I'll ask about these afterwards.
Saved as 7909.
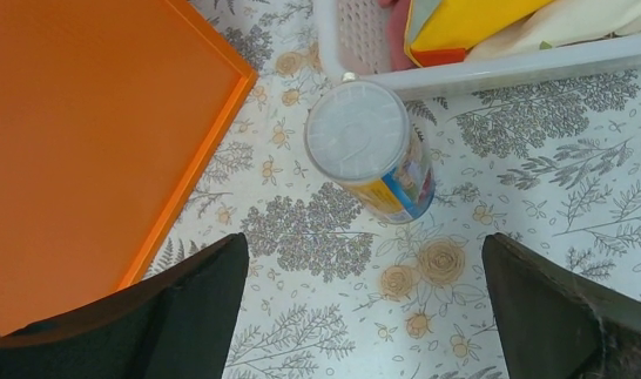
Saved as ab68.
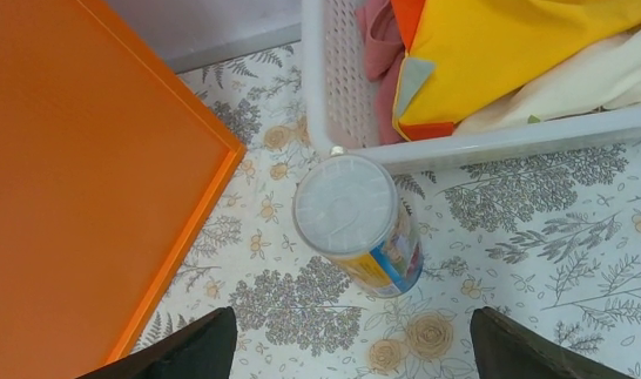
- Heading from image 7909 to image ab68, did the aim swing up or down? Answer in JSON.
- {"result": "up"}
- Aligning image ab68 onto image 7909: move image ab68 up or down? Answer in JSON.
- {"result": "up"}
